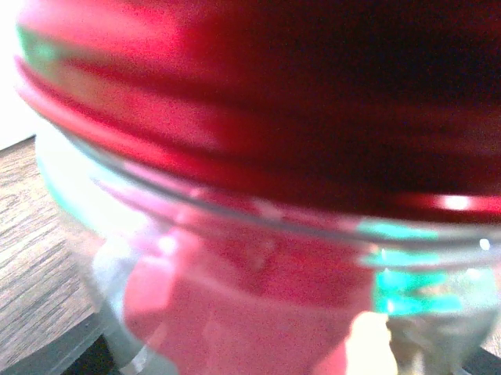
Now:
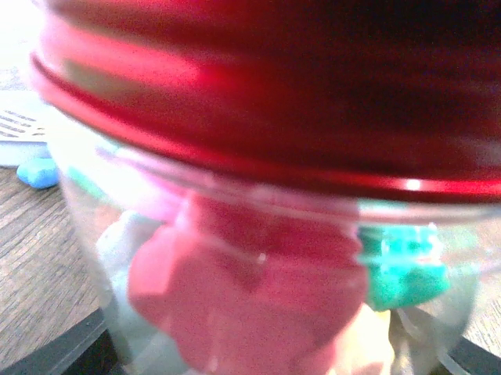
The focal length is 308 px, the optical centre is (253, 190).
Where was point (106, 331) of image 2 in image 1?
on the gripper
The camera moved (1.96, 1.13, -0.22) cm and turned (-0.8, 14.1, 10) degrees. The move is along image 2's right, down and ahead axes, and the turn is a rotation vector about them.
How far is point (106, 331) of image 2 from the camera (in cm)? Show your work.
Same point in image 1: it moves with the camera, so can't triangulate
Depth by eye ~ 6.0 cm
